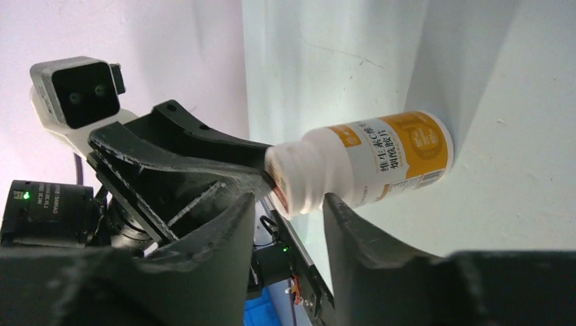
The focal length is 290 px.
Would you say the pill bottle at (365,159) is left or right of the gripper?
right
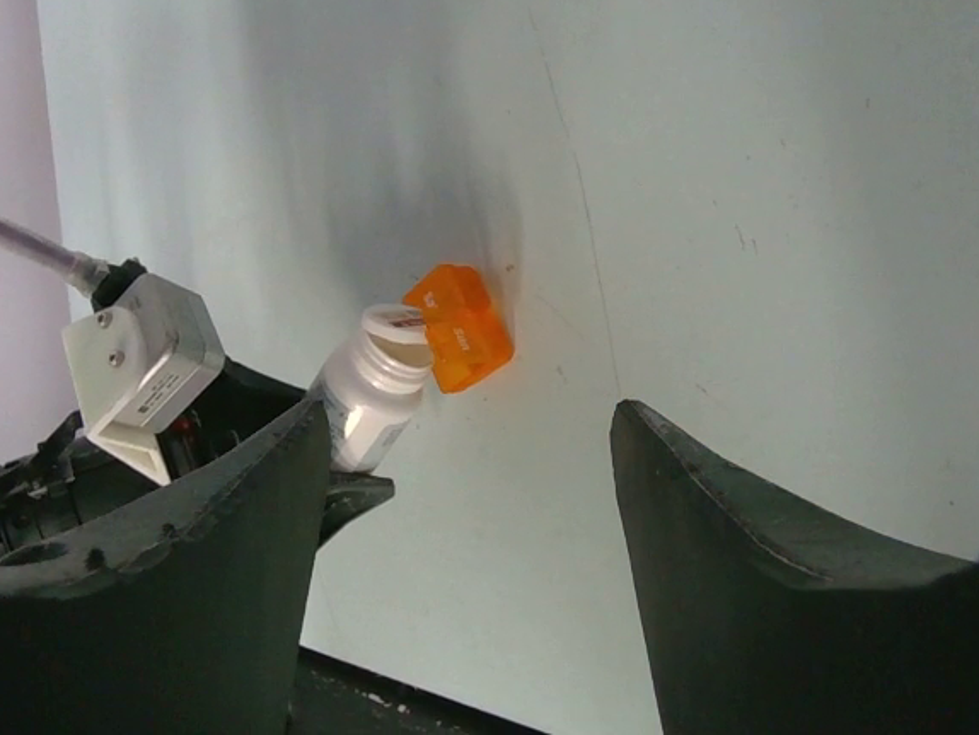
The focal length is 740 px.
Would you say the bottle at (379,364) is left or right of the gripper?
left
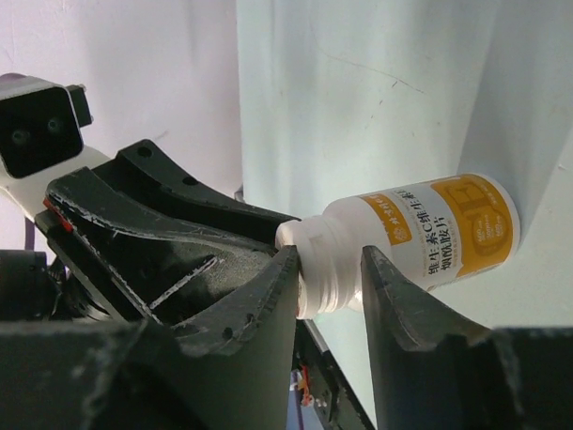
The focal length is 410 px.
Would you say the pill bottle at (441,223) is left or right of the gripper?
right
